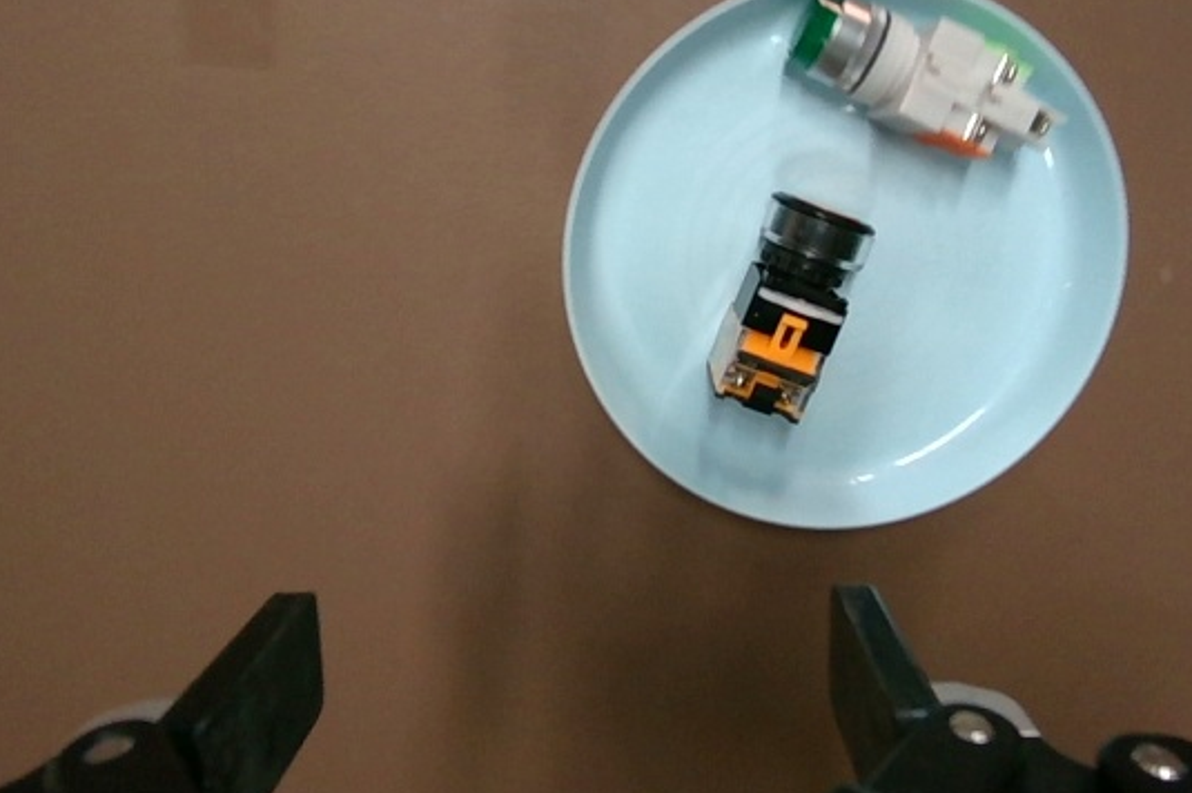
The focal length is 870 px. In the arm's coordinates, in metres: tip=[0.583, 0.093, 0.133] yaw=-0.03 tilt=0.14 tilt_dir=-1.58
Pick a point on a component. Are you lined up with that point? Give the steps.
Component: pixel (785, 317)
Where the gripper would land: (602, 384)
Gap right in the picture ≈ 0.057 m
Gap up in the picture ≈ 0.027 m
Picture right, in the arm's axes = (cos(yaw), sin(yaw)) = (cos(-0.03), sin(-0.03)) = (1.000, -0.030)
Picture up, in the arm's axes = (-sin(yaw), cos(yaw)) = (0.030, 1.000)
Move = gap right * picture right + gap up * picture up = 0.057 * (1.000, -0.030) + 0.027 * (0.030, 1.000) = (0.058, 0.025) m
Goal = tip + move = (0.583, 0.093) + (0.058, 0.025) = (0.641, 0.118) m
Length of the move = sqrt(0.058^2 + 0.025^2) = 0.063 m
Lined up (within 0.02 m)? 0.063 >= 0.02, so no
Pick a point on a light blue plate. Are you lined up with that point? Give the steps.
Light blue plate: pixel (988, 288)
Where the gripper would land: (602, 384)
Gap right in the picture ≈ 0.132 m
Gap up in the picture ≈ 0.027 m
Picture right, in the arm's axes = (cos(yaw), sin(yaw)) = (cos(-0.03), sin(-0.03)) = (1.000, -0.030)
Picture up, in the arm's axes = (-sin(yaw), cos(yaw)) = (0.030, 1.000)
Move = gap right * picture right + gap up * picture up = 0.132 * (1.000, -0.030) + 0.027 * (0.030, 1.000) = (0.133, 0.023) m
Goal = tip + move = (0.583, 0.093) + (0.133, 0.023) = (0.716, 0.116) m
Length of the move = sqrt(0.133^2 + 0.023^2) = 0.135 m
Lined up (within 0.02 m)? 0.135 >= 0.02, so no
